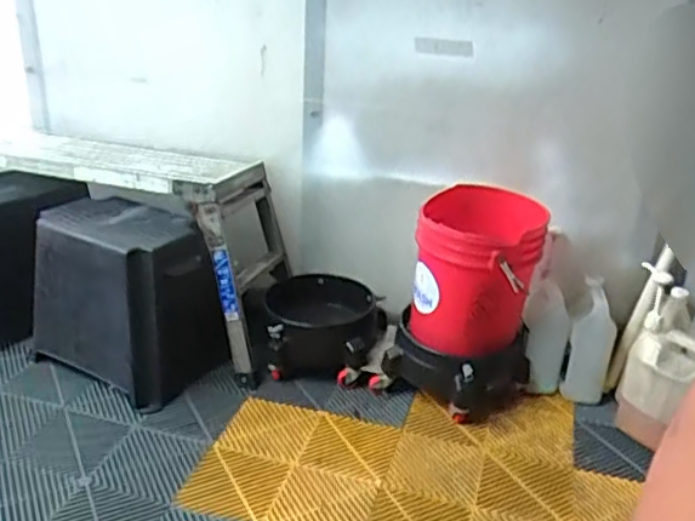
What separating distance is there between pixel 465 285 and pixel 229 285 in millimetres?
590

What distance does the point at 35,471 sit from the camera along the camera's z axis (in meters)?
1.48

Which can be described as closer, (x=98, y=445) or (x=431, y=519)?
(x=431, y=519)

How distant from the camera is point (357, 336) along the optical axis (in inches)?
72.42

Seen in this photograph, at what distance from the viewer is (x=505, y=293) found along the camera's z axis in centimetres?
157.8

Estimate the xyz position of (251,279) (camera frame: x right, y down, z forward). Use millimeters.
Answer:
(-249, 49, 1829)

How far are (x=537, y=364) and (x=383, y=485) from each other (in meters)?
0.54

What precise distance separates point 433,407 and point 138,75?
1120 millimetres

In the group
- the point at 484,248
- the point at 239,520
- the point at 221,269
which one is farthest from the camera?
the point at 221,269

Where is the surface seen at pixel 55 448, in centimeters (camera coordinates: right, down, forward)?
(-64.4, 41.5, 155.1)

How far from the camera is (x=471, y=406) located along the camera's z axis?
1671 millimetres

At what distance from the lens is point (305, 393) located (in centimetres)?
180.6

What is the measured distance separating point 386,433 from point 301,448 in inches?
8.12

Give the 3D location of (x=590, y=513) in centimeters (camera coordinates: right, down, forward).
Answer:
(49.9, 52.0, 145.0)

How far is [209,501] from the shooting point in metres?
1.46

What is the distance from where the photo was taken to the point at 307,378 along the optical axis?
1.84m

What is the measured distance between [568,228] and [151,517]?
47.18 inches

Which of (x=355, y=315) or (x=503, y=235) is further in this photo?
(x=355, y=315)

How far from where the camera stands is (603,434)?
167.5 centimetres

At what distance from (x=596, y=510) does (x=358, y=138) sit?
1026mm

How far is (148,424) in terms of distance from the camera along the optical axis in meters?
1.66

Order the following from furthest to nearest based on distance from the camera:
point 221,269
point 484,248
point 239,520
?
point 221,269, point 484,248, point 239,520

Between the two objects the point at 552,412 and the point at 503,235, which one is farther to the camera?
the point at 552,412
